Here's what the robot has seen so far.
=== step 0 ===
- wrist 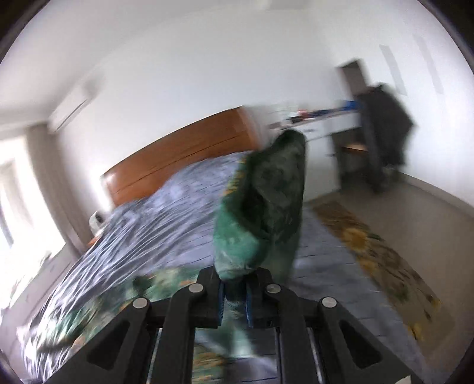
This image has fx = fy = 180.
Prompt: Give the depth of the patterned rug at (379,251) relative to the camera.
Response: 0.81 m from the camera.

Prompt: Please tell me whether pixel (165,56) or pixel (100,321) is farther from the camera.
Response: Pixel (165,56) is farther.

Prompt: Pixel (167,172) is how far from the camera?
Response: About 1.78 m.

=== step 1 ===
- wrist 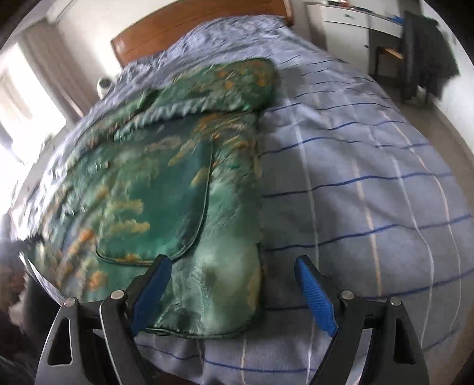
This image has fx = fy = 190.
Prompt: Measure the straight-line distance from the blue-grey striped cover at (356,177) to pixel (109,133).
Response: I'd say 0.49 m.

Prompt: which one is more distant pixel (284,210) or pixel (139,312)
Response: I think pixel (284,210).

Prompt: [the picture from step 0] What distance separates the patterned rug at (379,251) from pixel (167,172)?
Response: 1.91 m

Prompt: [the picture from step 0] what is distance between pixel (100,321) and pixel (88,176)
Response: About 2.31 m, straight-line.

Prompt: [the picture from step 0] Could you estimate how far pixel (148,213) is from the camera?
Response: Estimated at 1.42 m.

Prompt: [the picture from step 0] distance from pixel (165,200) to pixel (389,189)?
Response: roughly 2.07 m

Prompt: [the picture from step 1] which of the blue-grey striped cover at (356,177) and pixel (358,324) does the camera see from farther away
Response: I think the blue-grey striped cover at (356,177).

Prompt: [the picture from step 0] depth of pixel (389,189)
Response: 1.29 m, roughly.

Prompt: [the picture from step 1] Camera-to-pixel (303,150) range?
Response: The depth is 0.18 m.

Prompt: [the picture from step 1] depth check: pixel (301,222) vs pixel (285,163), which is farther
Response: It's pixel (285,163).

